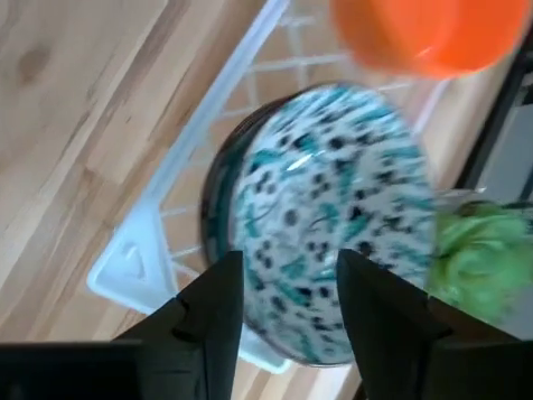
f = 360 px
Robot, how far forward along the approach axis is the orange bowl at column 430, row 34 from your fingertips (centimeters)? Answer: Around 15.9 centimeters to go.
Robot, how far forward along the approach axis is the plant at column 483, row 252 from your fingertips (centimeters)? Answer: Around 16.3 centimeters to go.
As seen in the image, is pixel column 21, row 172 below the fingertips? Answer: No.
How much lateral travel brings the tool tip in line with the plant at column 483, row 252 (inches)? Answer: About 6.7 inches right, I think.
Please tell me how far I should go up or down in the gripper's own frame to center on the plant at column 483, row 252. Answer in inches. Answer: Move the gripper 3.3 inches down.
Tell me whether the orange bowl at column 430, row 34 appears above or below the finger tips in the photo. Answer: The orange bowl at column 430, row 34 appears above the finger tips in the photo.
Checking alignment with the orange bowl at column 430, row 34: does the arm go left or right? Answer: Right, as far as I can tell.
